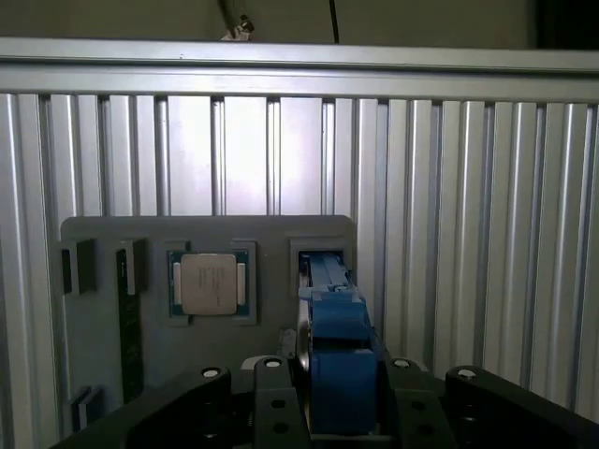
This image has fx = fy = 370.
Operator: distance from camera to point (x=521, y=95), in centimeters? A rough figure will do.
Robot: I'd estimate 27 centimeters.
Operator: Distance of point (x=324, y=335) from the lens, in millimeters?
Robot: Estimated at 127 millimeters.
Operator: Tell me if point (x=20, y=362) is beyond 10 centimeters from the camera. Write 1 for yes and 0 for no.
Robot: 1
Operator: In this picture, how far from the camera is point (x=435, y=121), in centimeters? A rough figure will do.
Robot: It's roughly 27 centimeters from the lens.
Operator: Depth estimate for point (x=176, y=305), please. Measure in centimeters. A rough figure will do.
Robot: Roughly 25 centimeters.
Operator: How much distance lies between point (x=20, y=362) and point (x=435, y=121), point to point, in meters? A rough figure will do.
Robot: About 0.35 meters, straight-line.
